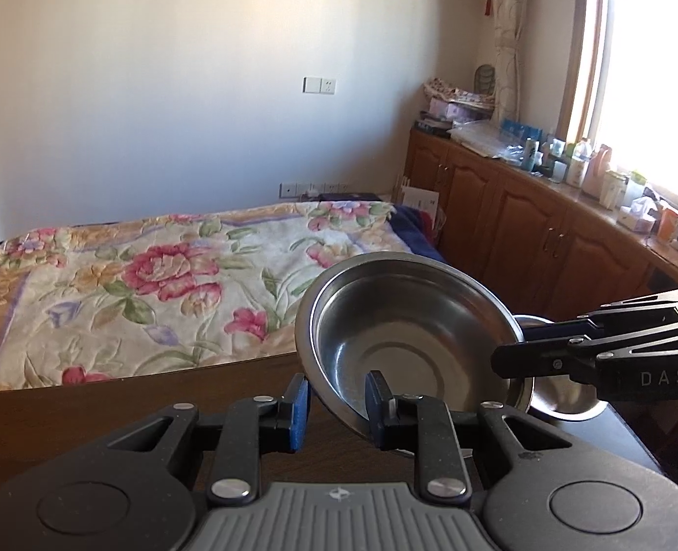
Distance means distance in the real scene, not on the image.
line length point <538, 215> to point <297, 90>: 1.30 m
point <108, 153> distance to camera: 1.49 m
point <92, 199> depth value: 1.57 m
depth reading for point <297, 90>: 1.70 m
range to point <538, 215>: 1.27 m
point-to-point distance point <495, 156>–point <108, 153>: 1.86 m
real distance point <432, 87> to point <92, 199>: 1.95 m
